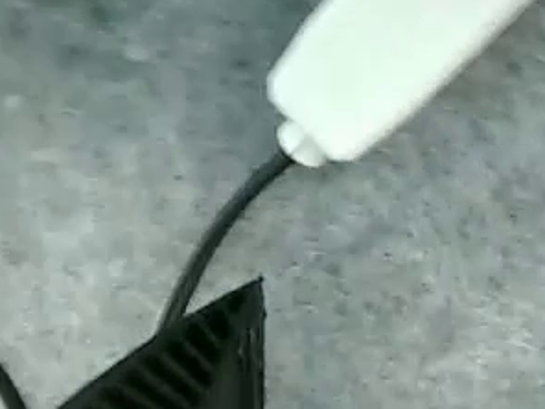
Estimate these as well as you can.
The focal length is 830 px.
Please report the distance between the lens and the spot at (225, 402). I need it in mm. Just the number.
114
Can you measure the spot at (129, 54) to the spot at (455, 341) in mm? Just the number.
86
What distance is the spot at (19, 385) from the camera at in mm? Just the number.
210
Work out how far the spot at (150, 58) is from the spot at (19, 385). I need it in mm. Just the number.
96
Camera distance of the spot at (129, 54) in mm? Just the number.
163
